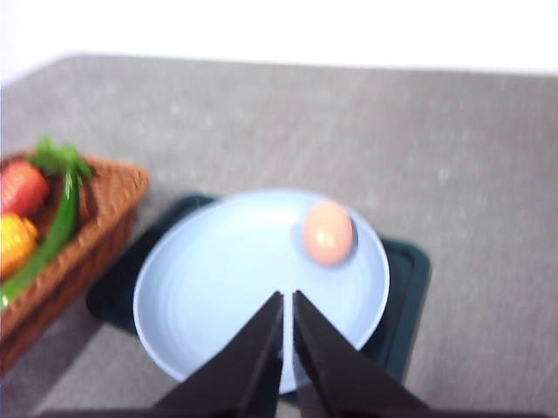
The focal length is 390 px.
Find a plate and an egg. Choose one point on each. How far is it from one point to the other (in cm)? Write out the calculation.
Plate: pixel (218, 265), depth ≈ 35.4 cm
Egg: pixel (328, 226), depth ≈ 32.6 cm
Difference in the image plane ≈ 10.2 cm
Depth difference = 35.4 - 32.6 = 2.8 cm
Total distance = √(difference in the image plane² + depth difference²) = √(10.2² + 2.8²) = 10.6 cm
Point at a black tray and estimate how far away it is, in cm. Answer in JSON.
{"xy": [388, 347], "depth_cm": 28.3}
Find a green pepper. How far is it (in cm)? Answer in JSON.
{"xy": [51, 158], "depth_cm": 42.0}
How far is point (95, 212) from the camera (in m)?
0.421
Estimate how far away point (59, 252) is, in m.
0.361
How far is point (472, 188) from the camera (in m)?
0.408
